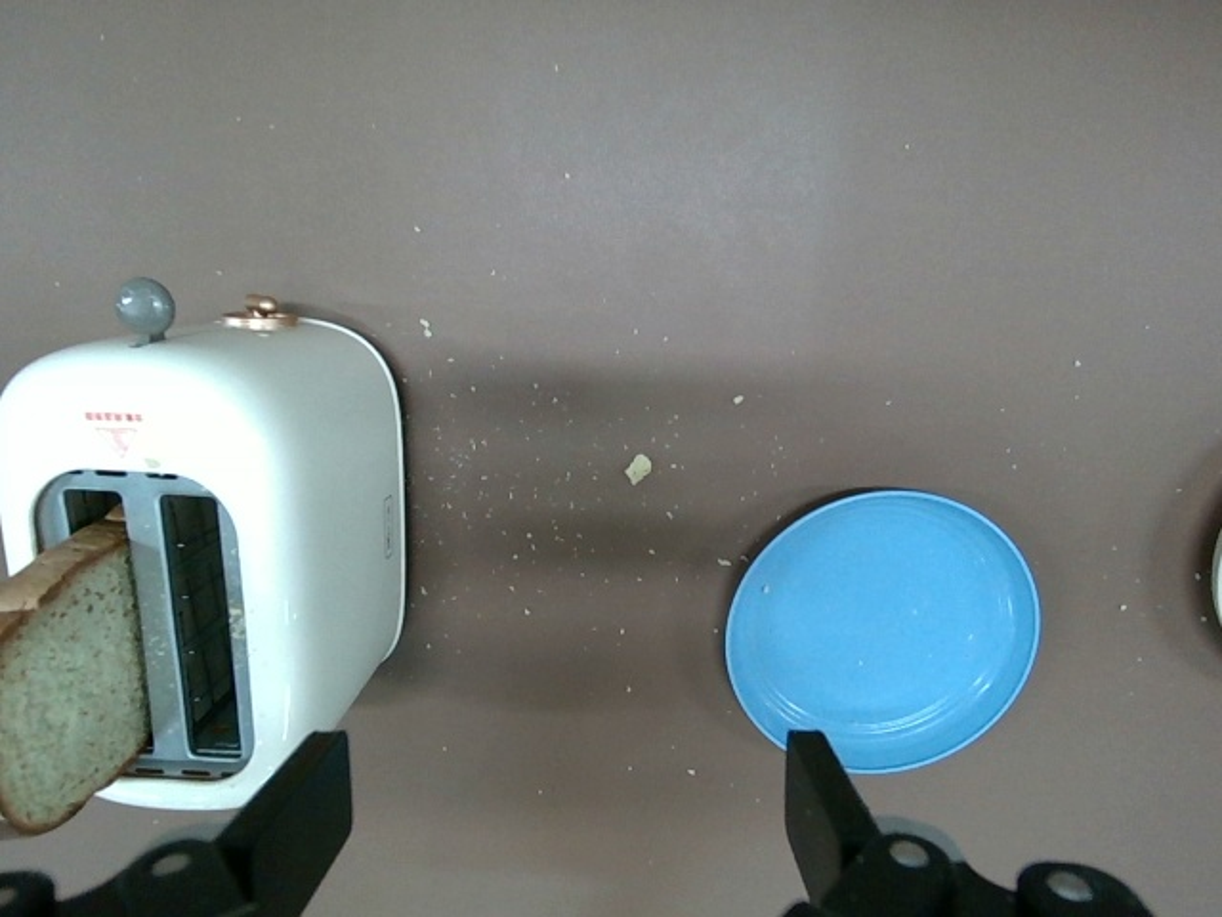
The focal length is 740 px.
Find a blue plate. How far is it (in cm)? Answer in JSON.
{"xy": [884, 625], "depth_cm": 48.4}
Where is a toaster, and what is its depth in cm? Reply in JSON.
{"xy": [243, 434], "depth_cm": 30.4}
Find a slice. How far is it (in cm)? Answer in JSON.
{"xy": [73, 702], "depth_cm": 29.6}
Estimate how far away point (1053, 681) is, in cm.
49.9
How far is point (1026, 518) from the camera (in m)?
0.47
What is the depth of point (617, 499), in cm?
47.2
